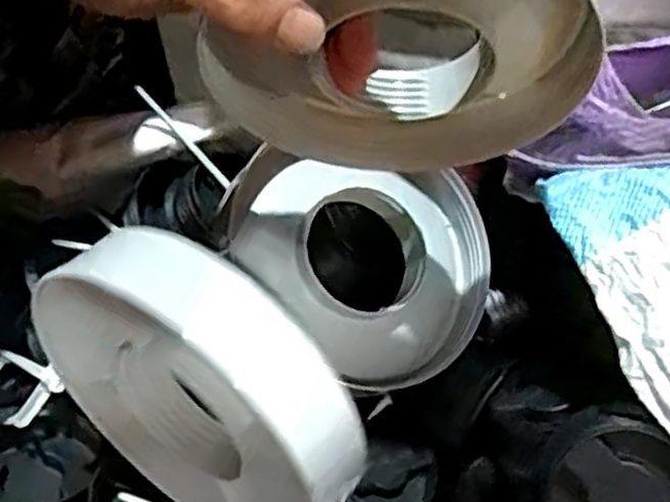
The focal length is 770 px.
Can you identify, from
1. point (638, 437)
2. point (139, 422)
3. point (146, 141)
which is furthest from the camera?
point (146, 141)

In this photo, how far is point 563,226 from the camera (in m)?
0.36

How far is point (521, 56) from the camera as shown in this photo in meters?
0.32

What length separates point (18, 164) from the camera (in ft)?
1.78

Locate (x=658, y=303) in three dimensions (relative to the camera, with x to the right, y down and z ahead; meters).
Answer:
(0.146, 0.024, 0.333)

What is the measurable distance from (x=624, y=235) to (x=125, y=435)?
257 millimetres

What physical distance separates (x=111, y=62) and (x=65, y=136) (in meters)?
0.06

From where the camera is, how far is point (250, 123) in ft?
1.16

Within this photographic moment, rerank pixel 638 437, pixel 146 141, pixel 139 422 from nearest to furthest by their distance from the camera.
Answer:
pixel 638 437
pixel 139 422
pixel 146 141

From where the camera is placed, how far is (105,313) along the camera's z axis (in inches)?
12.87

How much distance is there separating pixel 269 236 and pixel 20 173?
21.0cm

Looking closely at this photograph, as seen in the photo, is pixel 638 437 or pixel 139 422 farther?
pixel 139 422

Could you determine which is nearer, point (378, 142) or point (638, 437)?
point (638, 437)

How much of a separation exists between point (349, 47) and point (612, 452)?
0.21 meters

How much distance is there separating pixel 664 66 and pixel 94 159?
36.1 cm

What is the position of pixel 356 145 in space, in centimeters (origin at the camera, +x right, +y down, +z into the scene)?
(1.1, -5.2, 38.5)

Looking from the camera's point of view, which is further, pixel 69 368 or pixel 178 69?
pixel 178 69

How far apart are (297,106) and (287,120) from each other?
1.6cm

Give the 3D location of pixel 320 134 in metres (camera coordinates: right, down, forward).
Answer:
(-0.006, -0.056, 0.381)

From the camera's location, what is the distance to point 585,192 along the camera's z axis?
359 mm

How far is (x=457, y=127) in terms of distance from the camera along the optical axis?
372 mm

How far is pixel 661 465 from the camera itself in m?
0.34

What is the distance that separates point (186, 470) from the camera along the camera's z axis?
377 millimetres
